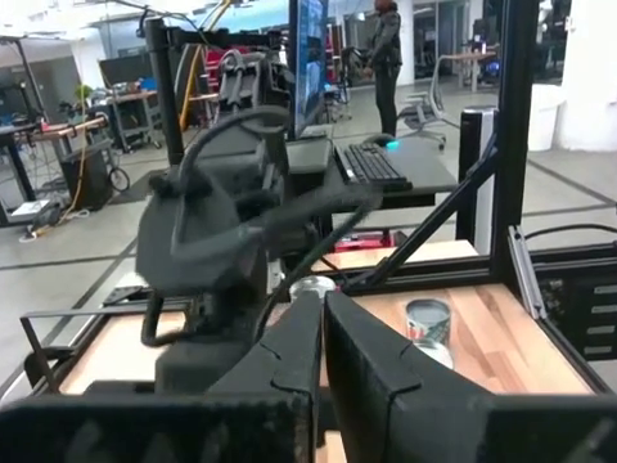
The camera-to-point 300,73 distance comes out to 0.96m.
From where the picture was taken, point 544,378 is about 0.54m away.
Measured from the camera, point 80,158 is 4.28m away.
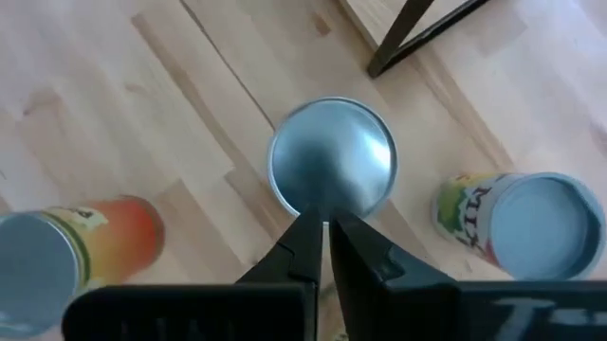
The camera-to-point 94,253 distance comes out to 0.17m.
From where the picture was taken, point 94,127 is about 0.27m away.
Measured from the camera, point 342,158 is 0.15m away.
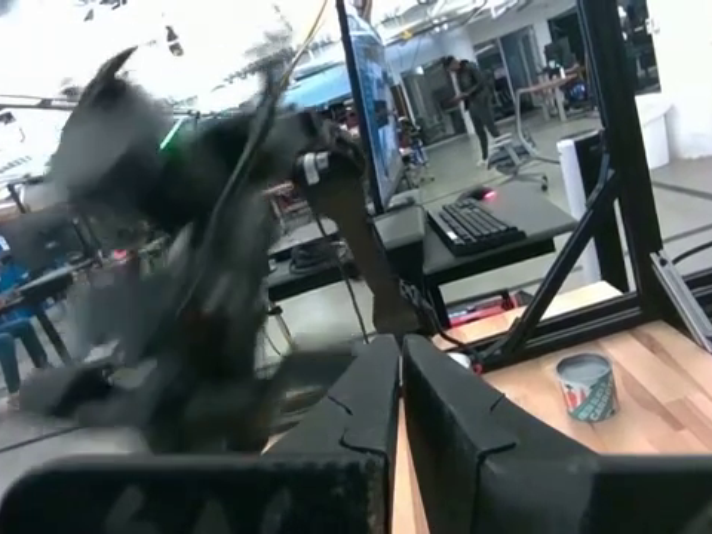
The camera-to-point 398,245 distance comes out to 1.16m.
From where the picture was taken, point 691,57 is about 3.66m away.
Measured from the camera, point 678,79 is 3.78m away.
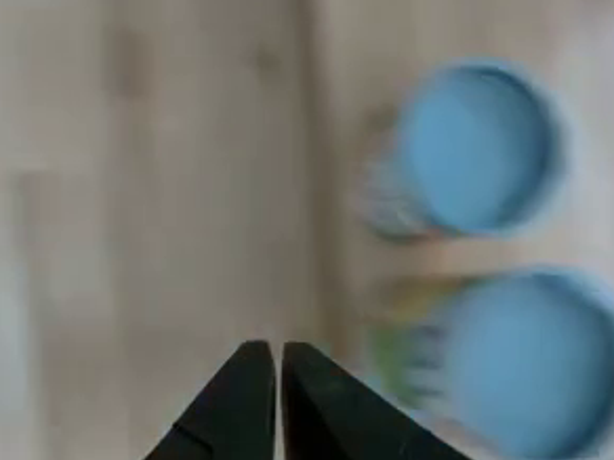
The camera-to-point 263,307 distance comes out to 0.33m.
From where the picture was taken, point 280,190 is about 0.33m away.
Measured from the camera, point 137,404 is 0.31m away.
